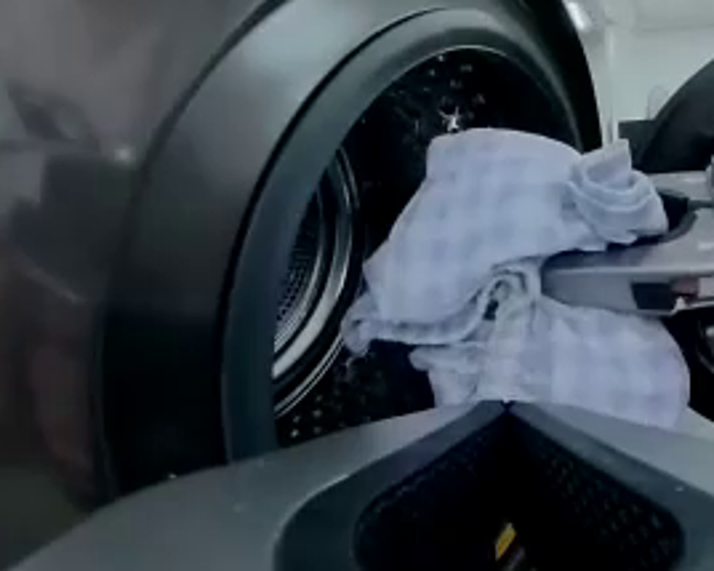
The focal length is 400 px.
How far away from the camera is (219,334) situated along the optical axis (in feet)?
0.42

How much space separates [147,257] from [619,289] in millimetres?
188

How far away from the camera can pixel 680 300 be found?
154 millimetres

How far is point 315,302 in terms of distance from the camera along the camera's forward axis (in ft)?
2.37

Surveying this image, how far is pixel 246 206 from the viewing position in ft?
0.41

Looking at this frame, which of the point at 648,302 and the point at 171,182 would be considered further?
the point at 648,302

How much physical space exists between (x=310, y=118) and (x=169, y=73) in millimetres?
49

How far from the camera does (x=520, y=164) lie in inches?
7.31

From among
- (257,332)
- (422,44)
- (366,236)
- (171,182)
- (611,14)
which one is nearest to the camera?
(171,182)

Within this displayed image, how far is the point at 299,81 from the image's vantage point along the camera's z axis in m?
0.13

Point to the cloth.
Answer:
(496, 278)

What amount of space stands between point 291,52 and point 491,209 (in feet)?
0.39

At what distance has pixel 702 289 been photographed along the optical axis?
145mm

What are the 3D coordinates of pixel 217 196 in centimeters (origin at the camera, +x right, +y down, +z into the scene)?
(-4.0, -2.4, 11.8)

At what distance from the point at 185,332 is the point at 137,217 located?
0.111 feet

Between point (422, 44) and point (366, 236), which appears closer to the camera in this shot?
point (422, 44)

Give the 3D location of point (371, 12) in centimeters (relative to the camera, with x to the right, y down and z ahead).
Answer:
(-0.1, -10.3, 13.7)

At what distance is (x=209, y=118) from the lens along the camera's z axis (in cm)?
11.0
